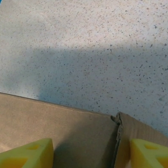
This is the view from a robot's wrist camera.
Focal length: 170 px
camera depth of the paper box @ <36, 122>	118 millimeters
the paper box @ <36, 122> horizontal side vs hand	left
